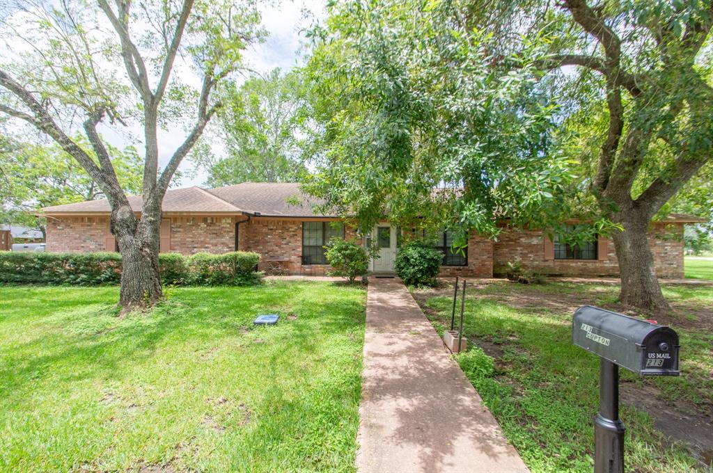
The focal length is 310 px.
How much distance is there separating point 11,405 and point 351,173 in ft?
13.6

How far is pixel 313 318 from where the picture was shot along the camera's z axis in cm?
632

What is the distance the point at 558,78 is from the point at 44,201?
30.3 metres

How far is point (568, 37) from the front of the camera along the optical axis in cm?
488

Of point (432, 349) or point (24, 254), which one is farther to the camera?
point (24, 254)

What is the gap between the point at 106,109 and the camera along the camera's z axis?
7031 mm

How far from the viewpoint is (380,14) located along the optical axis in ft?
11.8

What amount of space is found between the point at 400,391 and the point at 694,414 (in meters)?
2.88

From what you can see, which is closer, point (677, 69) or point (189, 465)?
point (189, 465)

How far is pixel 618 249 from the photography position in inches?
299

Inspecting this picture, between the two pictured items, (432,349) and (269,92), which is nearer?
(432,349)

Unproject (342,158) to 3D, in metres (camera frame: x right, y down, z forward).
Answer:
(-0.18, -1.05, 4.20)

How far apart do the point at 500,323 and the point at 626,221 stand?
4.07 m

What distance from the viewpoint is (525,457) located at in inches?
92.6

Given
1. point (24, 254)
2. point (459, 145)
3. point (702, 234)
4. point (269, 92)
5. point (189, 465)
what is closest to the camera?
point (189, 465)

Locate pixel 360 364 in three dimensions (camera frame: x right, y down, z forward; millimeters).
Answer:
(49, 1643, 4008)

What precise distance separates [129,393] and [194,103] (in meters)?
7.83

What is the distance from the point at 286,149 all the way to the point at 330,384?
1897 cm

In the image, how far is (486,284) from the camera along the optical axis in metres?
11.3

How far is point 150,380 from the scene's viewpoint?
357 centimetres

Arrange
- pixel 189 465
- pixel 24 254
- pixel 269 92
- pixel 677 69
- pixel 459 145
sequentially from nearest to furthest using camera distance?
1. pixel 189 465
2. pixel 459 145
3. pixel 677 69
4. pixel 24 254
5. pixel 269 92

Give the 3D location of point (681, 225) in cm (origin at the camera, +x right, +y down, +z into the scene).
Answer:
(1392, -49, 1343)

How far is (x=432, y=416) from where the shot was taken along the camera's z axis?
9.27ft
